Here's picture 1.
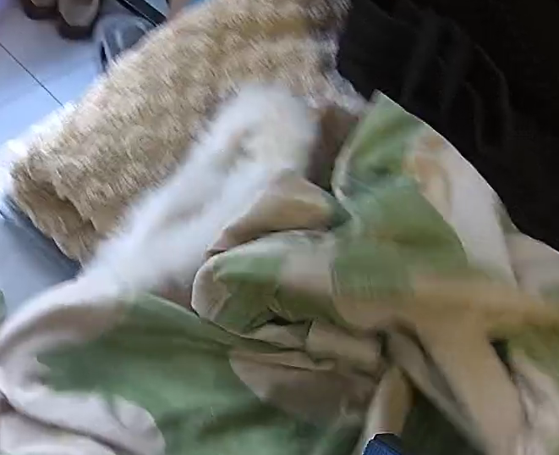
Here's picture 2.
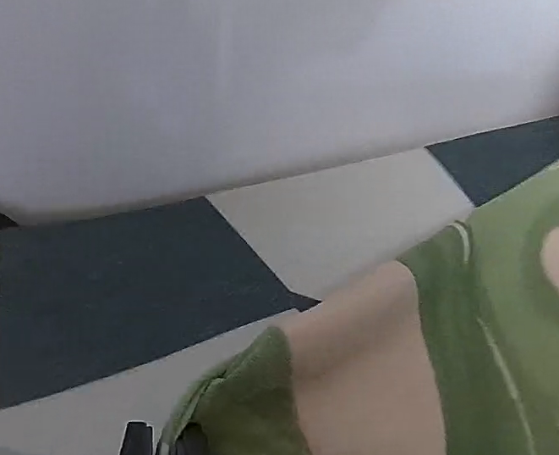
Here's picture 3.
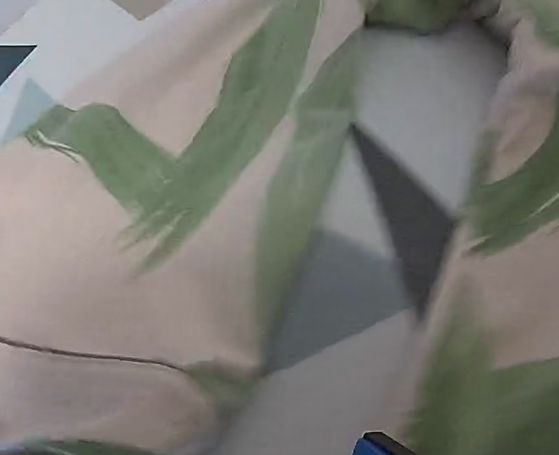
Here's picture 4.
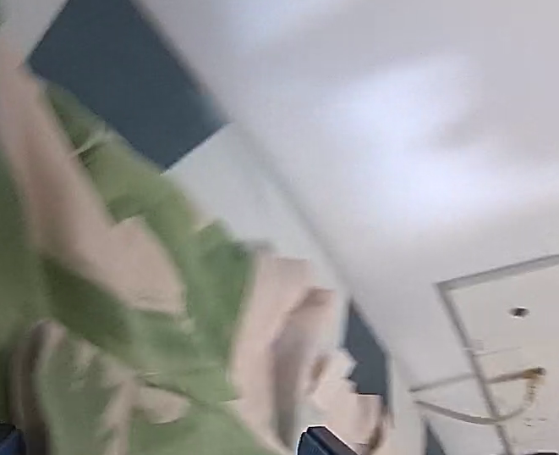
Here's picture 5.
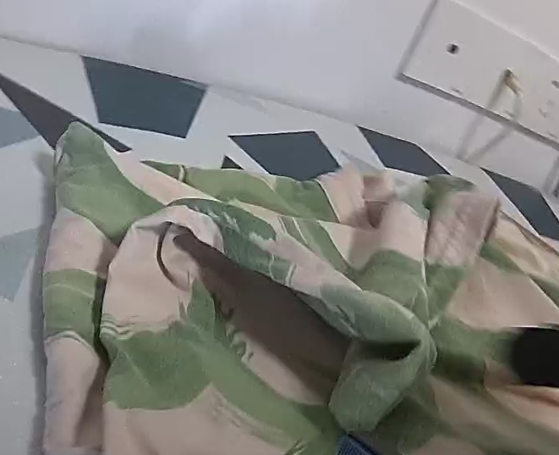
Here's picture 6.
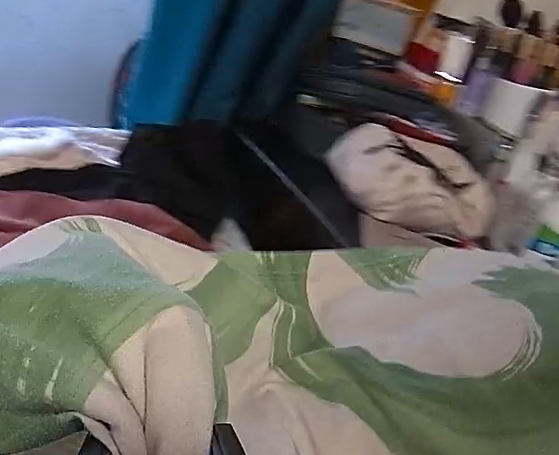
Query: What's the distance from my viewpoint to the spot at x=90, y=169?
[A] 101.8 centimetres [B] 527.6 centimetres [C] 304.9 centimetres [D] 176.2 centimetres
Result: [A]
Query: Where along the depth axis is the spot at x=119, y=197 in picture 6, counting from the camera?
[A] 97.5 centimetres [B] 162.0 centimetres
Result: [A]
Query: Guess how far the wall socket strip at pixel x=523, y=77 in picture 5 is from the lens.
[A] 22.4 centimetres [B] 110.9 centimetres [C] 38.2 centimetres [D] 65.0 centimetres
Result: [D]
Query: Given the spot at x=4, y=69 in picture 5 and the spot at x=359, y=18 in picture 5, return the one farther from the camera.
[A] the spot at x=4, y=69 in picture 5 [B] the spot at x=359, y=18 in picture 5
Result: [B]
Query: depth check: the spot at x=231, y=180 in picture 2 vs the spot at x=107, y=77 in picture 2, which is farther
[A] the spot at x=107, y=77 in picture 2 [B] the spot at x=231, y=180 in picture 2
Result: [B]
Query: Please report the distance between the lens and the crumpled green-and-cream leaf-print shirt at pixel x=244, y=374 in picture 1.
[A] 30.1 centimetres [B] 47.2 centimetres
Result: [A]
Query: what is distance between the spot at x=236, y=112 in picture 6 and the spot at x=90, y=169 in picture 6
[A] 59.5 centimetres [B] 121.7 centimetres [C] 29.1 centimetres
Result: [C]
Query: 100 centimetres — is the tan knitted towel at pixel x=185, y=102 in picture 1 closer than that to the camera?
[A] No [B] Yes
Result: [B]
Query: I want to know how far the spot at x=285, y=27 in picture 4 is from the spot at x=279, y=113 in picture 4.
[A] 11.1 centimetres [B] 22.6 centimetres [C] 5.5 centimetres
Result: [C]
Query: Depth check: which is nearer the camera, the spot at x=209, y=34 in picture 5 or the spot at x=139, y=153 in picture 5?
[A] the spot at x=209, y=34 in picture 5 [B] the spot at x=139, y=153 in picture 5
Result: [B]
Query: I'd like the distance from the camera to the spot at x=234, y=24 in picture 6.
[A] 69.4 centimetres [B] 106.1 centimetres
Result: [B]
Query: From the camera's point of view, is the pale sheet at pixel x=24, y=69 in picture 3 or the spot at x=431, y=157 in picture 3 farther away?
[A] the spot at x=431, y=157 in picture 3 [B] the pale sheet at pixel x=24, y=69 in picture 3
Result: [B]
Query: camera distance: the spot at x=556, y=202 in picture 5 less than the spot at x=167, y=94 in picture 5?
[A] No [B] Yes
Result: [A]
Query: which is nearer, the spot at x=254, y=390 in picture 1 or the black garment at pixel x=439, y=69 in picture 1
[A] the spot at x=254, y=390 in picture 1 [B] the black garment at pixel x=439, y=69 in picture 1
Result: [A]
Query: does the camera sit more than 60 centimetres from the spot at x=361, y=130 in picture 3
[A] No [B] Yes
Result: [A]
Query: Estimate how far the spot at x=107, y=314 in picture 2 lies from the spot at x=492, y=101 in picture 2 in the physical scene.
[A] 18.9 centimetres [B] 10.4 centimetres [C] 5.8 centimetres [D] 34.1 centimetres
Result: [A]
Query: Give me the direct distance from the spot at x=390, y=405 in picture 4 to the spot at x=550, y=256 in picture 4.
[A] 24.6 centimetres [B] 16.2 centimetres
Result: [B]
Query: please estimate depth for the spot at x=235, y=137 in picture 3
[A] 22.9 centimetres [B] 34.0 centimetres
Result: [A]
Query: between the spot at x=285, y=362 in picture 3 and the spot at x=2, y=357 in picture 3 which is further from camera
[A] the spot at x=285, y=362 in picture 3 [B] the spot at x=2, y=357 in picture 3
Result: [A]
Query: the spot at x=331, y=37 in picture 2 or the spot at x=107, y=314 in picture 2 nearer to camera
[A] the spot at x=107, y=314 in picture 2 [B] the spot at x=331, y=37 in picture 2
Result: [A]
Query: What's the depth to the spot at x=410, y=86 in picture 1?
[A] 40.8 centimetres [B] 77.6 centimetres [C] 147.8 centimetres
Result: [A]
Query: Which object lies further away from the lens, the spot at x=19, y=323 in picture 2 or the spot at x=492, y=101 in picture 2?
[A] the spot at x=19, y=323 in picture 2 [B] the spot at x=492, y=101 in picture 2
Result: [B]
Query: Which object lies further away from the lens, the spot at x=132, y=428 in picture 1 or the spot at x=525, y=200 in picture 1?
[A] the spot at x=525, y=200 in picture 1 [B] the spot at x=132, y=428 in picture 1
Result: [A]
